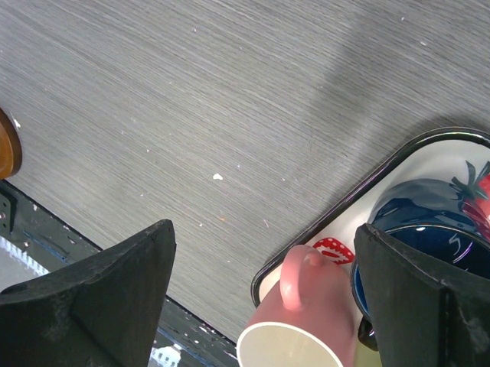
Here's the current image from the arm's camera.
Is the strawberry-print tray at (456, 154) less than 300 millimetres away from the gripper tips or not?
Yes.

My fingers vs the pink cup: how far apart, left to right?
37 millimetres to the right.

